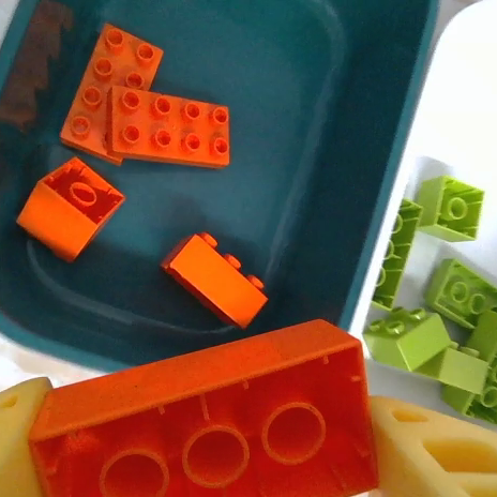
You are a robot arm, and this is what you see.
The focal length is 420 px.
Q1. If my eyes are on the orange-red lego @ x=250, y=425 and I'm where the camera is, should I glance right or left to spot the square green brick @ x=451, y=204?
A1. Right

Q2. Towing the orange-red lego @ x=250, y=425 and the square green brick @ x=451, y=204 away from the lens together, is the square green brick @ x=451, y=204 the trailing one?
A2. No

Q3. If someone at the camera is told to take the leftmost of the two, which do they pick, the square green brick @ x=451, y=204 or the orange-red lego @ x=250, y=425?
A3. The orange-red lego

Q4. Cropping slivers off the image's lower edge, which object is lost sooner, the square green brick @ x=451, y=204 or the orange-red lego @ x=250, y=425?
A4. The orange-red lego

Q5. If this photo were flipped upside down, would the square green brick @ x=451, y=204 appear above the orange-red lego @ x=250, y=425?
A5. No

